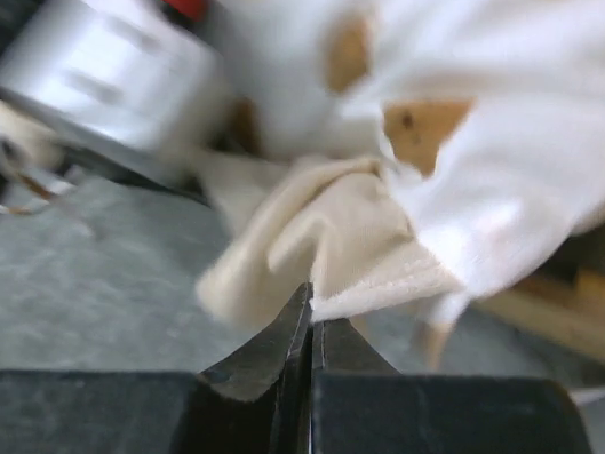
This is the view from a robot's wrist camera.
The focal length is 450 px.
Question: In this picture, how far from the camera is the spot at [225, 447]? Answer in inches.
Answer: 1.7 inches

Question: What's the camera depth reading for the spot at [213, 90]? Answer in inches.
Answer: 5.9 inches

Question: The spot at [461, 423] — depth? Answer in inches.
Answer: 1.2 inches

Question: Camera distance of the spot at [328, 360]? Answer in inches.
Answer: 3.3 inches

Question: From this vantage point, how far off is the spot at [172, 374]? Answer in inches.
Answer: 1.4 inches

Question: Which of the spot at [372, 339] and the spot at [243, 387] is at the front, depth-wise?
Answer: the spot at [243, 387]

